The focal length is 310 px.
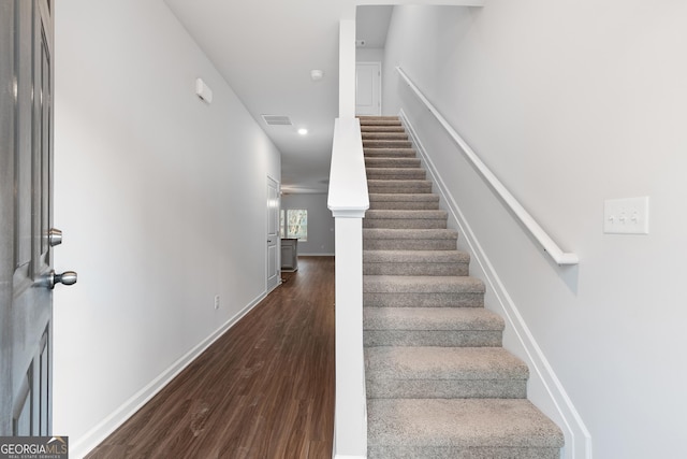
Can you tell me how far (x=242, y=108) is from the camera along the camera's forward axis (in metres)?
3.85

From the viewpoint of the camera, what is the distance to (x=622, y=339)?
1.08m

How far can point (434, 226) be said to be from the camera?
2.81m

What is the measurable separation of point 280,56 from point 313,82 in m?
0.57

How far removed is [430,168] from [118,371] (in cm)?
301

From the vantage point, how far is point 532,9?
1.58 meters

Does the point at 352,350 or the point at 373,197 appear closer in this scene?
the point at 352,350

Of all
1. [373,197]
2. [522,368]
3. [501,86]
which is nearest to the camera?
[522,368]

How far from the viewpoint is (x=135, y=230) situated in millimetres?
1849

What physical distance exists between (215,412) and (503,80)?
2.60 metres

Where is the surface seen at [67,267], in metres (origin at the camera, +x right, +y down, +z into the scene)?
(-1.22, 0.17, 1.37)

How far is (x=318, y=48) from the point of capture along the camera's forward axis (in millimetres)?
2748

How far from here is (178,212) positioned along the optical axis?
2.33 meters

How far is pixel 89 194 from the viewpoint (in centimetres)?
150

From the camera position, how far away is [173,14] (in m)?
2.27

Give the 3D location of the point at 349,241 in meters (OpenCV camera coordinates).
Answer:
(0.03, 0.05, 1.33)

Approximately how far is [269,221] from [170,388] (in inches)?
141

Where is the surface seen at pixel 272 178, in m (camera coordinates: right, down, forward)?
(-1.25, -0.89, 5.43)

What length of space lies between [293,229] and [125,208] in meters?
11.0

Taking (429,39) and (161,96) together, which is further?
(429,39)

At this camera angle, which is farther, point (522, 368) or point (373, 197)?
point (373, 197)

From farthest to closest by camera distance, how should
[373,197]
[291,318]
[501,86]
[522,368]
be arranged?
[291,318], [373,197], [501,86], [522,368]

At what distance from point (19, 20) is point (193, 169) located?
2.11 metres
